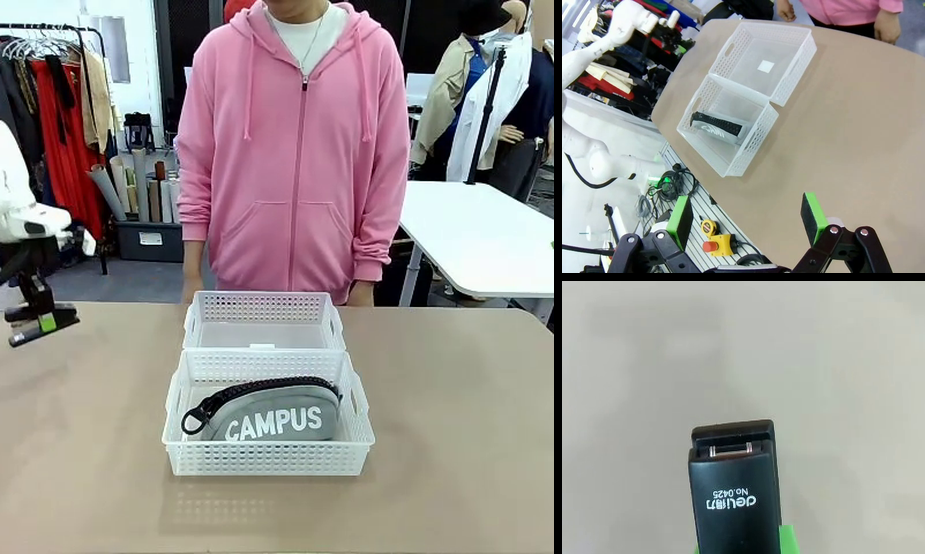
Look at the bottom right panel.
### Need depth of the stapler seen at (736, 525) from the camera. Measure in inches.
4.4 inches

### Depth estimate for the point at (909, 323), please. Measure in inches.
8.8 inches

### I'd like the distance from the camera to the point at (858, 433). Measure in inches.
9.5 inches

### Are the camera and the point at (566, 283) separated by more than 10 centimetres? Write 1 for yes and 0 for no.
1

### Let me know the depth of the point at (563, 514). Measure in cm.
23.4 centimetres

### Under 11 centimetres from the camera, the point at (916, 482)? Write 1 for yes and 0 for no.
0

